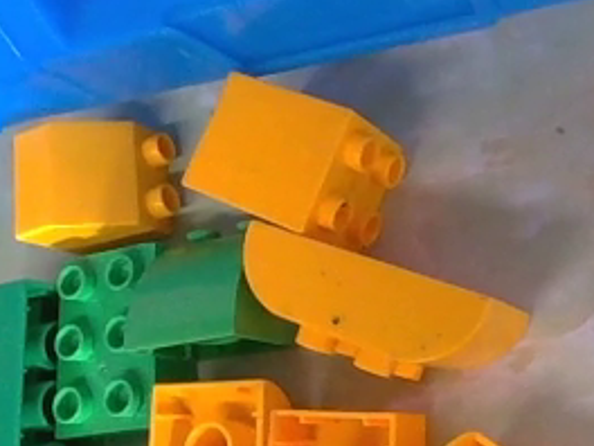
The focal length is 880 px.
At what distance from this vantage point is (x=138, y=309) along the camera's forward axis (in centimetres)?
22.7

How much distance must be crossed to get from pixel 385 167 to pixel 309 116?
2.4cm

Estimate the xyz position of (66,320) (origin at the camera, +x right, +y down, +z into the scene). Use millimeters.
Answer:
(-61, 26, 251)

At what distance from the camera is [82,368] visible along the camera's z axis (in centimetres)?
24.5

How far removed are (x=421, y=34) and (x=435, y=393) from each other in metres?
0.087

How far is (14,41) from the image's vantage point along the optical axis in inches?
8.89

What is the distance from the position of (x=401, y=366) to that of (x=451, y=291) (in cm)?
2.9

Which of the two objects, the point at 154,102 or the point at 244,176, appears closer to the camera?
the point at 244,176

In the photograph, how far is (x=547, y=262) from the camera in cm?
20.8

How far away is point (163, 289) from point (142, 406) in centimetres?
3.0

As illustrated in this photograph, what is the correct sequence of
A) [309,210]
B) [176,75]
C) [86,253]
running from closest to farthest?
[309,210], [176,75], [86,253]

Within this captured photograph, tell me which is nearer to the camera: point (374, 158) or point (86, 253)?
point (374, 158)

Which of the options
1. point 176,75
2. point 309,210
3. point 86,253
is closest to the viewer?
point 309,210

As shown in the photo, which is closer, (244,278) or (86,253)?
(244,278)

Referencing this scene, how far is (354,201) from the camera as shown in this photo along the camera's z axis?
220 millimetres

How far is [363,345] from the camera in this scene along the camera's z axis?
0.193 m

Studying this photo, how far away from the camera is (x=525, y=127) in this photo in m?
0.217

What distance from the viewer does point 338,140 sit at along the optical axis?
0.207m

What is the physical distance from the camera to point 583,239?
20.4cm

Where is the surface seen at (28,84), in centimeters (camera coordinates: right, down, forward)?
(-7.1, -3.7, 24.5)

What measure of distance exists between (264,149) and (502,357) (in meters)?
0.076

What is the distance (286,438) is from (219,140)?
0.241 feet

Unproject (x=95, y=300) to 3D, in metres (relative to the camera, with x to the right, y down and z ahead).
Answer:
(-0.053, 0.020, 0.248)
